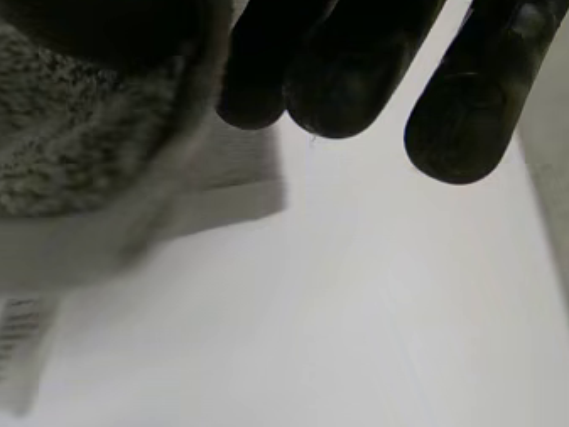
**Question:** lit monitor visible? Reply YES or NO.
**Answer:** NO

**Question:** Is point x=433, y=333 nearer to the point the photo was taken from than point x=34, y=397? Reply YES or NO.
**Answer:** NO

